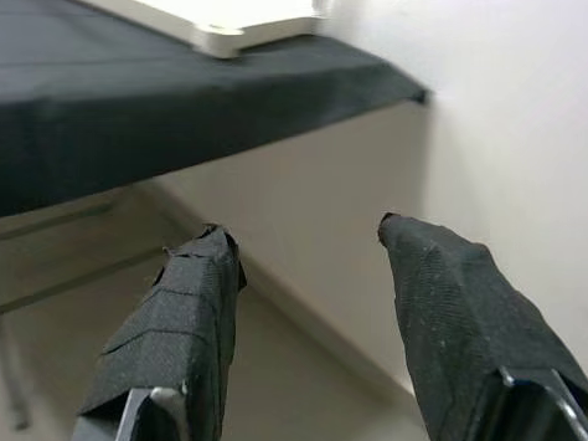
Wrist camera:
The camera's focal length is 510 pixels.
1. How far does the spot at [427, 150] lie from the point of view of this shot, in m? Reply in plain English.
The spot at [427, 150] has a depth from the camera of 0.907 metres.
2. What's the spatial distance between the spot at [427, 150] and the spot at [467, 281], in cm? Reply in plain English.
The real-world distance between the spot at [427, 150] and the spot at [467, 281] is approximately 87.1 centimetres.
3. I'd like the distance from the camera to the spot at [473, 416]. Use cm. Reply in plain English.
In this image, the depth of the spot at [473, 416] is roughly 6.5 centimetres.
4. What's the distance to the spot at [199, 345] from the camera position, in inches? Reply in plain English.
Measured from the camera, the spot at [199, 345] is 2.6 inches away.
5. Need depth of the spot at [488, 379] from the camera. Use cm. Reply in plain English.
In this image, the depth of the spot at [488, 379] is roughly 6.2 centimetres.
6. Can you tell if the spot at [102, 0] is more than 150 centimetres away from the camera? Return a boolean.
False
